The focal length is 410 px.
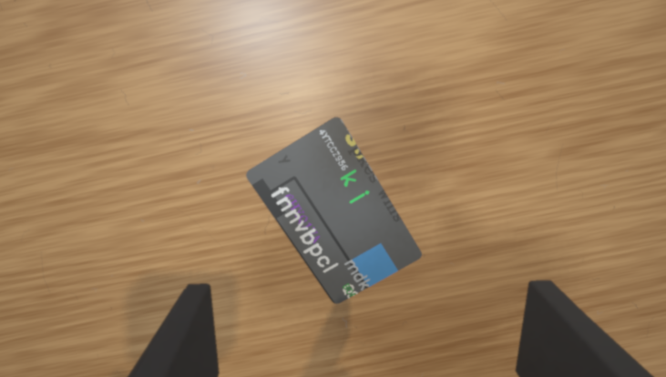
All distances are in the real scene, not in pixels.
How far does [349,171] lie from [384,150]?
2.0 centimetres

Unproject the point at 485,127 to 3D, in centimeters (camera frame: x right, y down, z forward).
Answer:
(7.3, -2.9, 20.0)

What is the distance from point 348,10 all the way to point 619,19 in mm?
123

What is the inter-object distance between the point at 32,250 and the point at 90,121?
0.08m

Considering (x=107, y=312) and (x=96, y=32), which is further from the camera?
(x=107, y=312)

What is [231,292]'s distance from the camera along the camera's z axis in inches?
8.58

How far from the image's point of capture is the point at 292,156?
0.650 ft

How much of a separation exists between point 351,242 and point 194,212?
0.264ft

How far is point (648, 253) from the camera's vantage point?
8.82 inches

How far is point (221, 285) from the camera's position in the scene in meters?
0.22

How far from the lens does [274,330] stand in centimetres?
22.5

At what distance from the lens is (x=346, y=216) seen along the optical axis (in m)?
0.21

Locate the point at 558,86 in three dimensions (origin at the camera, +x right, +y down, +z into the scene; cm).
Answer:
(10.5, -4.8, 19.7)

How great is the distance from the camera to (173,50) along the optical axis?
183 mm

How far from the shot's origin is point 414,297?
0.22 meters

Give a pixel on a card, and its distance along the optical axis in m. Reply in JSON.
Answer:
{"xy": [334, 211], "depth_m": 0.207}
